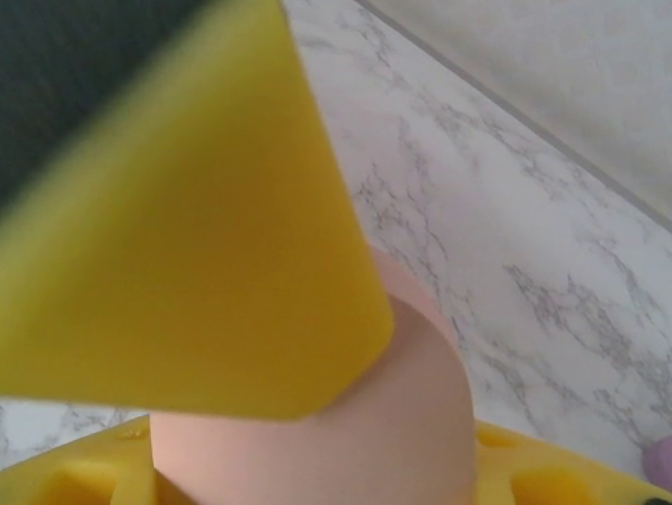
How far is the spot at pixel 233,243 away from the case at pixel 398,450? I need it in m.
In the real scene, the spot at pixel 233,243 and the case at pixel 398,450 are separated by 0.037 m, point to point.
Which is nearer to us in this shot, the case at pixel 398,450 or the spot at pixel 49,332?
Between the case at pixel 398,450 and the spot at pixel 49,332, the one closer to the camera is the spot at pixel 49,332.
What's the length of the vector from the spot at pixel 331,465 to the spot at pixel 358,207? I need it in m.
The distance separating the spot at pixel 331,465 and the spot at pixel 358,207 is roughly 0.426 m.
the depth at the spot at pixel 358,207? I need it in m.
The spot at pixel 358,207 is at a depth of 0.484 m.
